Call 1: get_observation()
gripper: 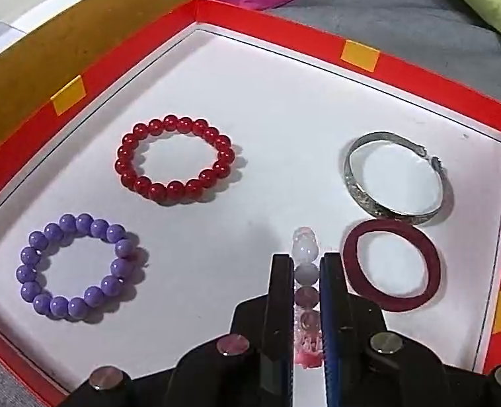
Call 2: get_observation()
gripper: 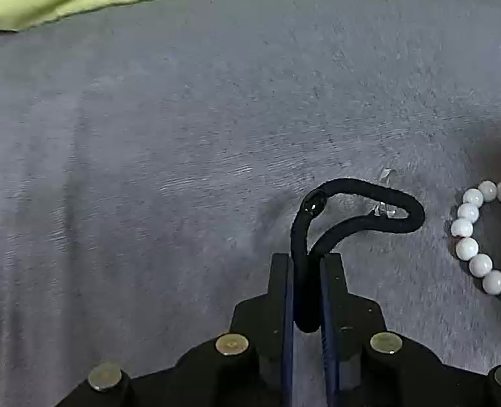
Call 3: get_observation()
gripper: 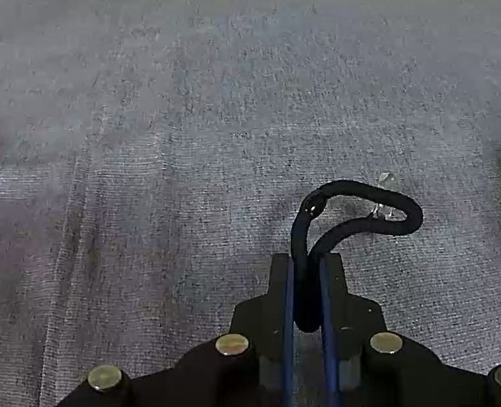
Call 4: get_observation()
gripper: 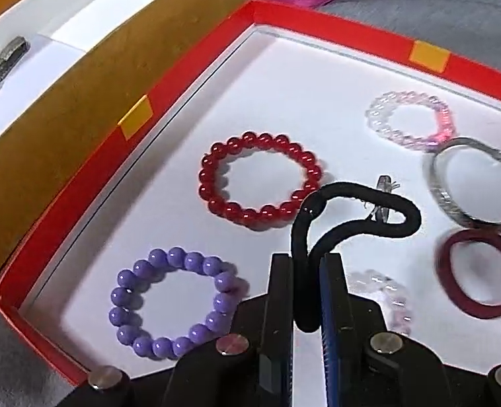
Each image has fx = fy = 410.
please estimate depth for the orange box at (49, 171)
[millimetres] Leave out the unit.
209
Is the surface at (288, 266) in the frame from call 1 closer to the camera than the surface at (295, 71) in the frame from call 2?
yes
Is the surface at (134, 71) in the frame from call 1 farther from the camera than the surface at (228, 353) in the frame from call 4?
yes
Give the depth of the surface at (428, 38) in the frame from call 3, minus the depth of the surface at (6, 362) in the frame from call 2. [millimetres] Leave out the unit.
94
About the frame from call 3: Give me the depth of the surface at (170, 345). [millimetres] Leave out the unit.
136
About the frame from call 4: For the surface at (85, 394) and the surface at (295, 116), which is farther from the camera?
surface at (295, 116)
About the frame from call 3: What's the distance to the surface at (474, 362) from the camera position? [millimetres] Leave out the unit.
125
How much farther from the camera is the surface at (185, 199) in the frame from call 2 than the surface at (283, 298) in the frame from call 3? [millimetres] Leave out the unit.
82
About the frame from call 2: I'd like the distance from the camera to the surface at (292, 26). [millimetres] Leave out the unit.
255
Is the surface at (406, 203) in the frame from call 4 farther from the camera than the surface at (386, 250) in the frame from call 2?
no
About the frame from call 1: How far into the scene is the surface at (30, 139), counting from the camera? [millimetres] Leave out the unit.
206
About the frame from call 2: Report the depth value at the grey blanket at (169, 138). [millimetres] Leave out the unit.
205
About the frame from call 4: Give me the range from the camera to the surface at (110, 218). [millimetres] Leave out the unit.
210
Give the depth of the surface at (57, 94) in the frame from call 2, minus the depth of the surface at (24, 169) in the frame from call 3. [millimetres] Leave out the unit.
51
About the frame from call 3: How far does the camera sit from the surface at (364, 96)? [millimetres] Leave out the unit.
203
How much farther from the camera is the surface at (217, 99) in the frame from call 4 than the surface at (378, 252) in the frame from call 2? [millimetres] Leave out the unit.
91
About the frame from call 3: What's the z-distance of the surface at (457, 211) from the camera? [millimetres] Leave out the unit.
162
